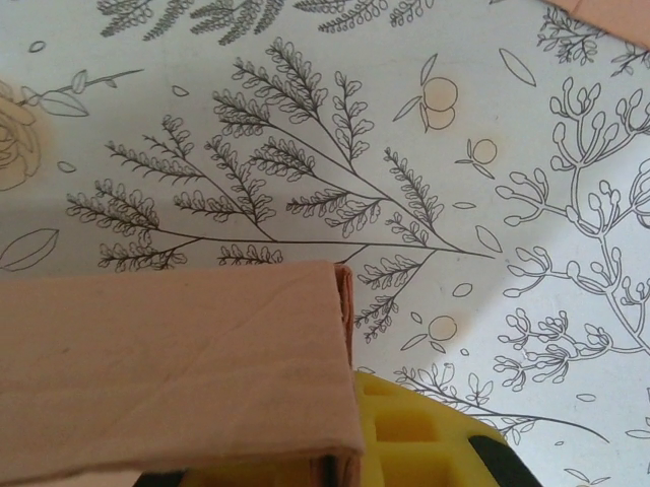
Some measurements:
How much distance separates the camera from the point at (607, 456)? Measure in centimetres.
Estimated at 14.1 centimetres.
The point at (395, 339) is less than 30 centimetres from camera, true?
yes
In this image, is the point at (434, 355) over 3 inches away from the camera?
yes
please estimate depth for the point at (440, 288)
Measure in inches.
The point at (440, 288) sits about 4.8 inches away.
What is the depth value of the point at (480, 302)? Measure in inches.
Depth: 4.8 inches.
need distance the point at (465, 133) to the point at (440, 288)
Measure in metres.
0.046 metres
